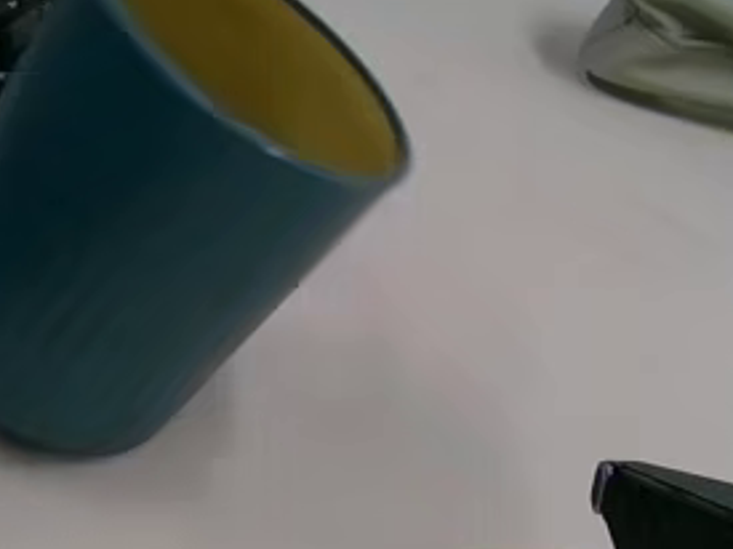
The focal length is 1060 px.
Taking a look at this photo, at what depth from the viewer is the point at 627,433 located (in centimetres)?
31.2

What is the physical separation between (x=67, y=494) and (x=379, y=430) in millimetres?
88

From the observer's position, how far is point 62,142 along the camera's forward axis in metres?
0.198

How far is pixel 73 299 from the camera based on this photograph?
209 mm

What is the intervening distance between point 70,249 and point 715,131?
18.57 inches

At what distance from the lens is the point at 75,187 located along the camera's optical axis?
199mm

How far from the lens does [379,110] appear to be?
23.6 cm

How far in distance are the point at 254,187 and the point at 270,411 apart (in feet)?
0.324

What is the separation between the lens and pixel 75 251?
204mm

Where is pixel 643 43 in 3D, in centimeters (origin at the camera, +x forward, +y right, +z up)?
(60.5, 14.3, 12.0)

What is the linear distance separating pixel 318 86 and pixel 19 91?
2.64 inches

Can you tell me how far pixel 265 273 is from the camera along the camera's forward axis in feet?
0.710

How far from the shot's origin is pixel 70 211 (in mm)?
201

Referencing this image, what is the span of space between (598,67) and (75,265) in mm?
464

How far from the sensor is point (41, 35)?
20.7 centimetres

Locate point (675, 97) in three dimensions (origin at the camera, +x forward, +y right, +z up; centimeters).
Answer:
(60.9, 16.1, 9.2)

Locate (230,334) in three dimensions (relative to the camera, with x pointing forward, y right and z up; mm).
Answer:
(229, -30, -13)

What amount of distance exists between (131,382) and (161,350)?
0.037ft
